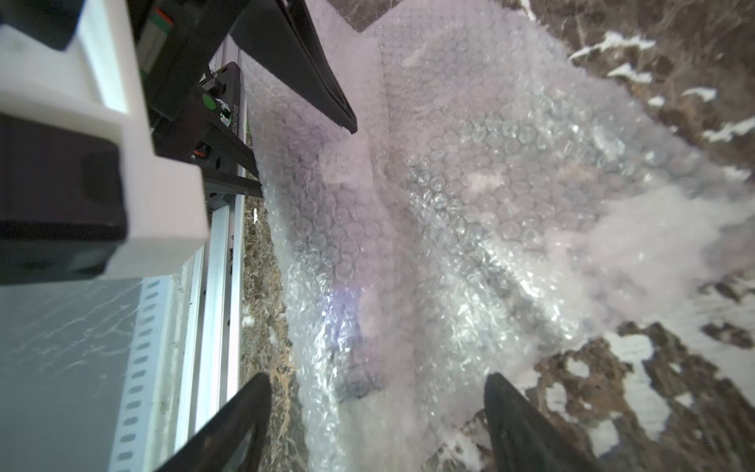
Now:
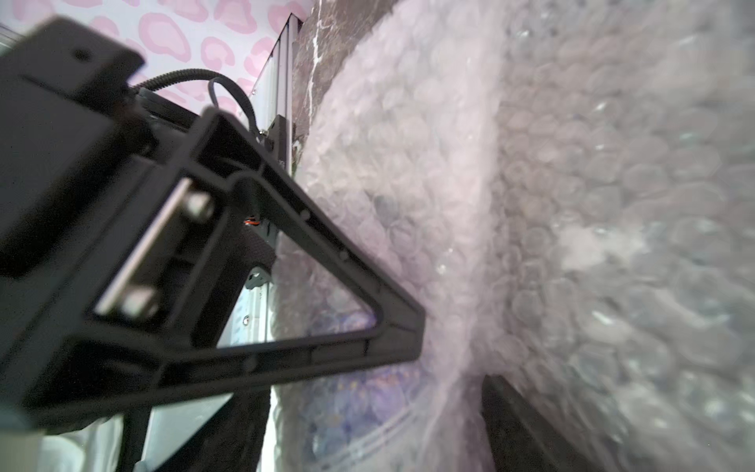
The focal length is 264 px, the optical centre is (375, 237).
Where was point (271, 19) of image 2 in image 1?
out of view
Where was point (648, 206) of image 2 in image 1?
[504, 164]
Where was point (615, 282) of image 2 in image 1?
[489, 197]
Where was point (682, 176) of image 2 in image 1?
[517, 153]
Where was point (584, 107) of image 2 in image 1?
[483, 117]
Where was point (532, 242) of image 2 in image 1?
[453, 179]
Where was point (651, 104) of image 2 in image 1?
[509, 121]
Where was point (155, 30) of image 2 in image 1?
out of view
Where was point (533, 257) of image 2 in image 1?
[453, 187]
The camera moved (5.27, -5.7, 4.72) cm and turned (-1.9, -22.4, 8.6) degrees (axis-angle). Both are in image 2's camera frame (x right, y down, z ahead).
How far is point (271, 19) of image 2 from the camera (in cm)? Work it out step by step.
Match in image 1: out of view, so can't triangulate
Estimated depth ≈ 44.4 cm
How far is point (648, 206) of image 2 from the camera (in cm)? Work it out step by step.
Match in image 1: (504, 164)
Lens distortion: small
Corrected for the turn = (504, 164) rotated by (1.9, 22.4, -8.6) degrees = (655, 93)
Disparity in y = 93 − 206 = -113 px
Pixels from centre = 93 − 237 = -144 px
Depth = (focal length × move down − pixels from centre × move ahead) / disparity = (264 × (-5.7) − (-144) × 4.72) / (-113) = (-1504.8 − (-679.68)) / (-113) = -825.12 / (-113) = 7.3 cm
